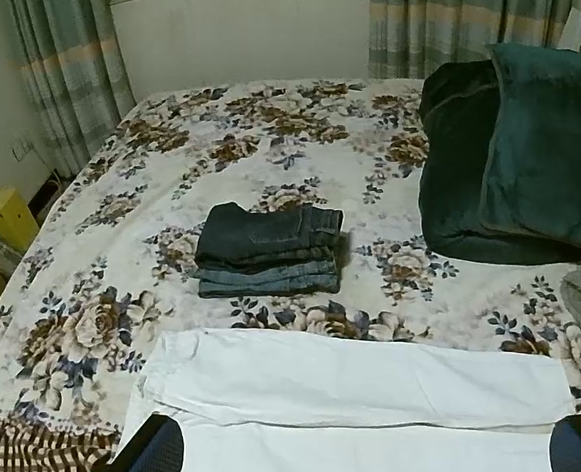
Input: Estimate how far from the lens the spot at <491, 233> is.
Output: approximately 96.2 centimeters
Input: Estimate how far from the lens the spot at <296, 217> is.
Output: approximately 100.7 centimeters
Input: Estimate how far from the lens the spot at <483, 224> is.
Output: approximately 94.0 centimeters
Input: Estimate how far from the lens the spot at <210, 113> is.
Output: approximately 171.9 centimeters
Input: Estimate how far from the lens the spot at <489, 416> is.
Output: approximately 70.7 centimeters
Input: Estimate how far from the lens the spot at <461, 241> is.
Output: approximately 99.9 centimeters
